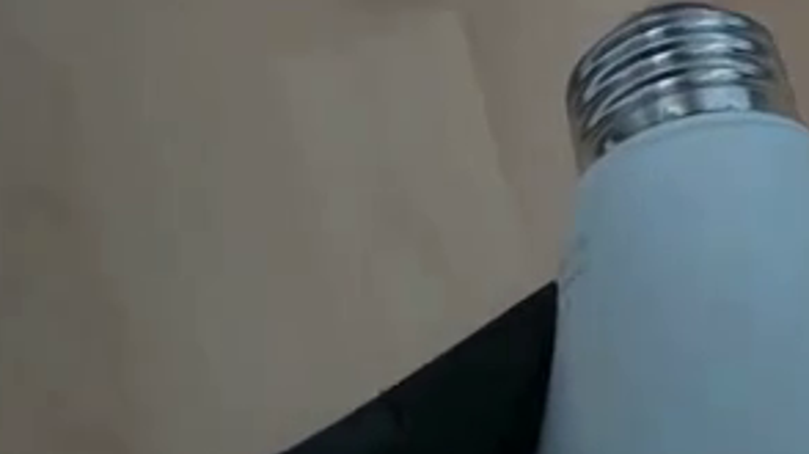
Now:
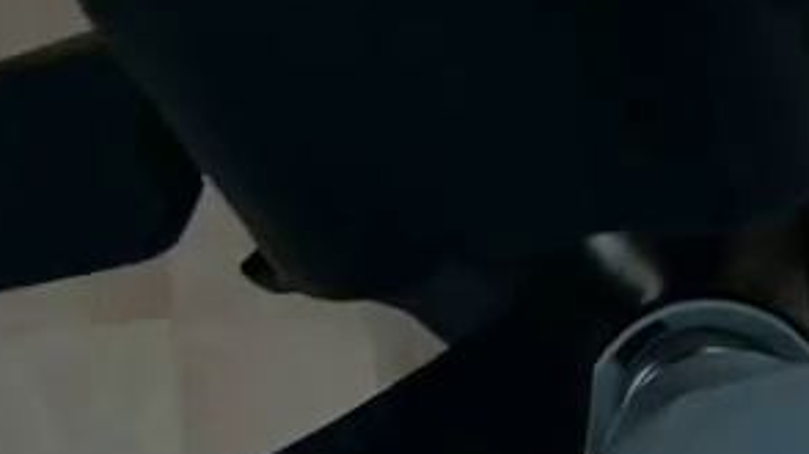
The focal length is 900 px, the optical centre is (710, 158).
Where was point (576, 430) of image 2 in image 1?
on the gripper
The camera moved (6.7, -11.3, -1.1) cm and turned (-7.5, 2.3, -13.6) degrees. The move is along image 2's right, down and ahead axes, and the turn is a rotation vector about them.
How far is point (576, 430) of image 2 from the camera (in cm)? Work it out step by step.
In image 1: it moves with the camera, so can't triangulate
Depth ≈ 9.6 cm
